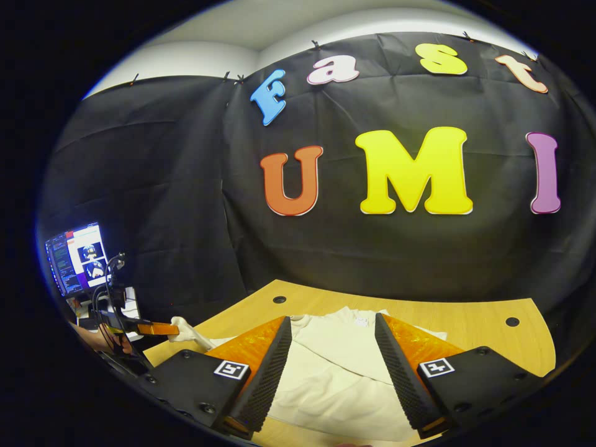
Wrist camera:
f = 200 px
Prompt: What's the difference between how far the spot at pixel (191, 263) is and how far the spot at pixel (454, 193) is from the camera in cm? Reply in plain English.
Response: Around 50.8 cm deeper.

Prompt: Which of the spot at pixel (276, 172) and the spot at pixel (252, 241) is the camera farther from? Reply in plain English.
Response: The spot at pixel (252, 241) is the more distant one.

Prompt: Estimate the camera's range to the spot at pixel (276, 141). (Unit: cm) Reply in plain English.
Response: The depth is 82.9 cm.

